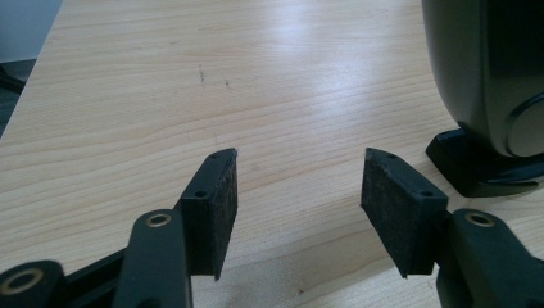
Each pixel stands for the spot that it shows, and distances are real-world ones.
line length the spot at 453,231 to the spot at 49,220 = 0.196 meters
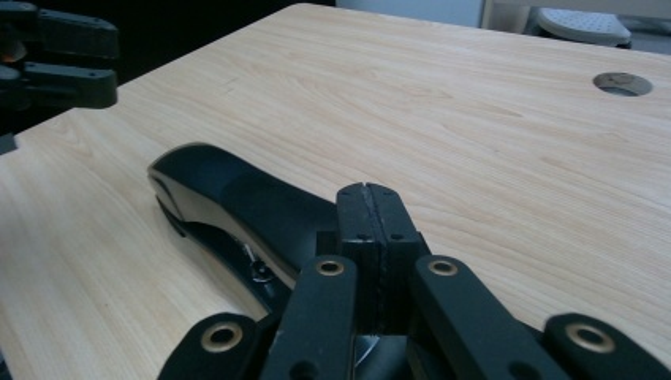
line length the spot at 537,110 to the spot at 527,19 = 1.702 meters
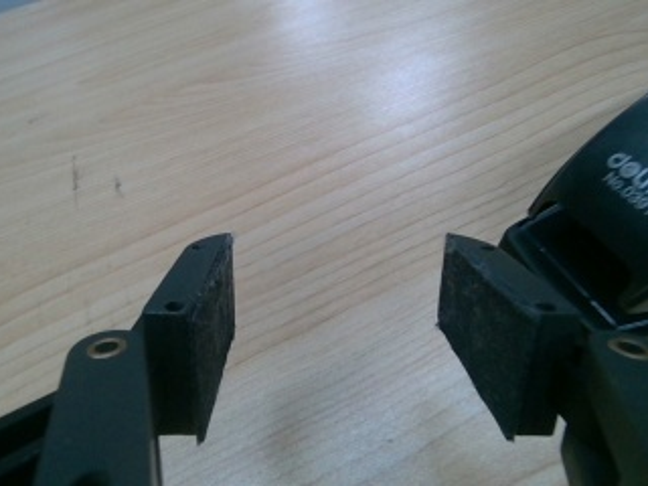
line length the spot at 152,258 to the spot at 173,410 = 0.117 meters
